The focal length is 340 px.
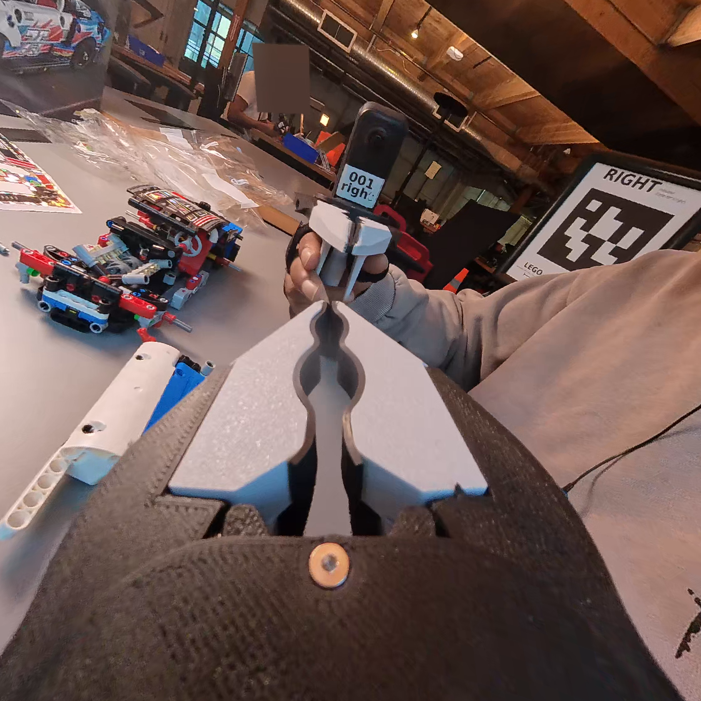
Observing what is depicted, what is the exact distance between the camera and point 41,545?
0.127 metres

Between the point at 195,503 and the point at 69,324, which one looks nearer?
the point at 195,503

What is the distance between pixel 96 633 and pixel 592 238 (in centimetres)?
84.9

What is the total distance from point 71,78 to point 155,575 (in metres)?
0.729

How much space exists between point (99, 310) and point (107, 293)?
13 millimetres

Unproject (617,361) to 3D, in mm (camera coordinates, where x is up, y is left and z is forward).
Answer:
(-8, -219, 293)

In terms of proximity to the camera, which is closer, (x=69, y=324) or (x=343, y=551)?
(x=343, y=551)

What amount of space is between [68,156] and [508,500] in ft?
2.024

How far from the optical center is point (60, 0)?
40.0cm

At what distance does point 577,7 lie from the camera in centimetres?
298.2

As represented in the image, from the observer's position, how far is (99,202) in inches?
14.40

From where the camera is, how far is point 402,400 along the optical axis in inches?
3.40

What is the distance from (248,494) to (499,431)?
0.185 feet

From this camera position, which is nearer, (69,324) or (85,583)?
(85,583)

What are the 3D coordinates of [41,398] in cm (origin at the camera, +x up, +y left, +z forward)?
(-2.5, 16.3, 16.8)

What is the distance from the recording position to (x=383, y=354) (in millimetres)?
103

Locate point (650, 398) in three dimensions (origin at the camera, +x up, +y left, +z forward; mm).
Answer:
(-33, -215, 258)

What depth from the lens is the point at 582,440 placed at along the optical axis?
0.267m

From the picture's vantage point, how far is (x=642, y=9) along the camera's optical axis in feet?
9.959

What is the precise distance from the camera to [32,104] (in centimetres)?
43.7

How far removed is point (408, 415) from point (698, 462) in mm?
245
